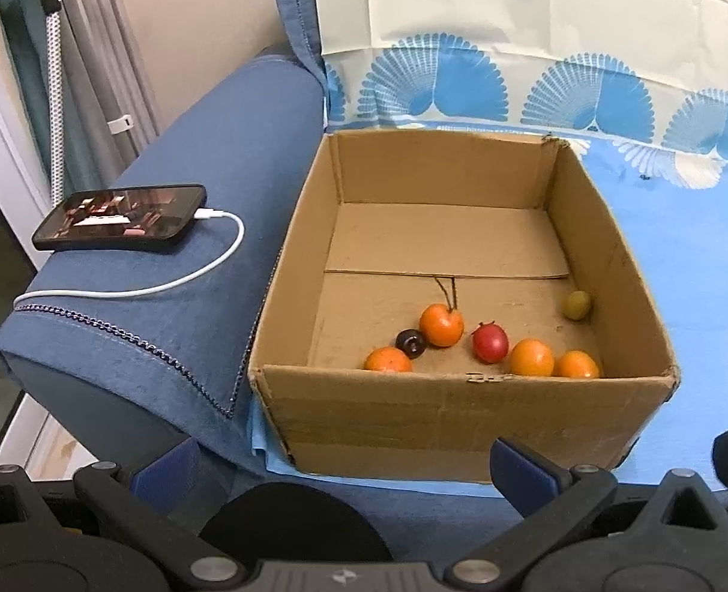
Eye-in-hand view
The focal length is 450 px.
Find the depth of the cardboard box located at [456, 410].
About 26.6 cm.

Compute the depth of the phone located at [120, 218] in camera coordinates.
About 32.6 cm.

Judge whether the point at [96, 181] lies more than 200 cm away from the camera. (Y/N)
N.

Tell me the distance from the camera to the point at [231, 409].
About 33.1 cm.

